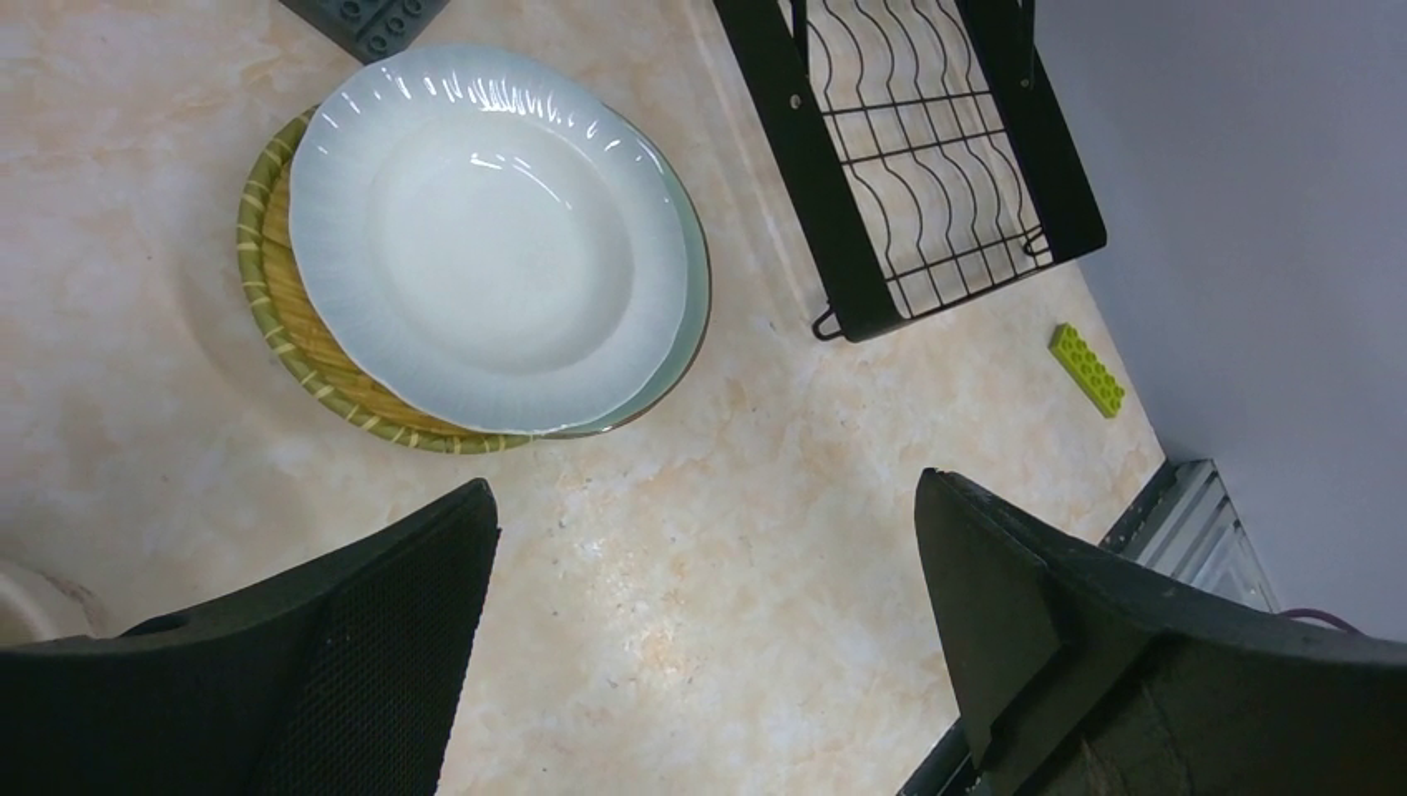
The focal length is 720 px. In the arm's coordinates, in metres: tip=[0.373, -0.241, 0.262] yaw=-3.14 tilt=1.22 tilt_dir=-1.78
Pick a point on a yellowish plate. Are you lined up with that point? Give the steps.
Yellowish plate: at (282, 307)
Going straight down, the gripper lands at: (467, 559)
Gap right in the image ≈ -0.094 m
Gap up in the image ≈ 0.095 m
Image right, in the arm's axes = (cos(yaw), sin(yaw)) = (cos(-3.14), sin(-3.14)) = (-1.000, -0.002)
Image up, in the arm's axes = (-sin(yaw), cos(yaw)) = (0.002, -1.000)
Move = gap right × image right + gap up × image up = -0.094 × (-1.000, -0.002) + 0.095 × (0.002, -1.000) = (0.094, -0.095) m
Goal = tip + move = (0.373, -0.241) + (0.094, -0.095) = (0.467, -0.336) m
Distance to move = √(0.094² + (-0.095)²) = 0.134 m
Lined up (within 0.02 m)? 0.134 ≥ 0.02, so no
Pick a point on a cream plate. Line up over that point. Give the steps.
Cream plate: at (490, 234)
Going straight down, the gripper lands at: (467, 559)
Gap right in the image ≈ -0.013 m, after correcting for the viewing angle (in raw pixels, the point is right of the landing spot)
Gap up in the image ≈ 0.154 m
Image right, in the arm's axes = (cos(yaw), sin(yaw)) = (cos(-3.14), sin(-3.14)) = (-1.000, -0.002)
Image up, in the arm's axes = (-sin(yaw), cos(yaw)) = (0.002, -1.000)
Move = gap right × image right + gap up × image up = -0.013 × (-1.000, -0.002) + 0.154 × (0.002, -1.000) = (0.013, -0.154) m
Goal = tip + move = (0.373, -0.241) + (0.013, -0.154) = (0.386, -0.395) m
Distance to move = √(0.013² + (-0.154)²) = 0.155 m
Lined up already (within 0.02 m)? 0.155 ≥ 0.02, so no
